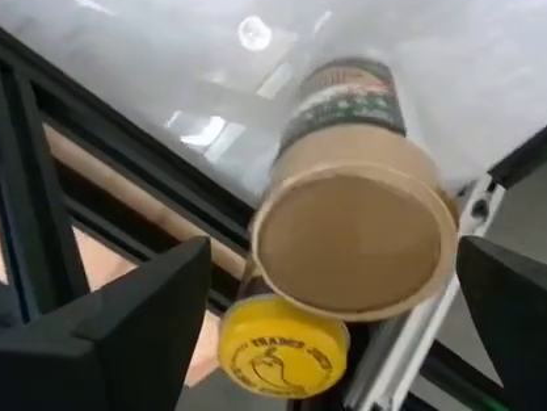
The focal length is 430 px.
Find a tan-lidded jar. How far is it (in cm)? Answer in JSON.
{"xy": [356, 226], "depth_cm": 12.3}
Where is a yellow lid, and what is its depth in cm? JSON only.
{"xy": [283, 346], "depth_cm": 14.7}
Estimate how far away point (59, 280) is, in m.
0.154
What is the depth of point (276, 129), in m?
0.233
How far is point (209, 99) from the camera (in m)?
0.227
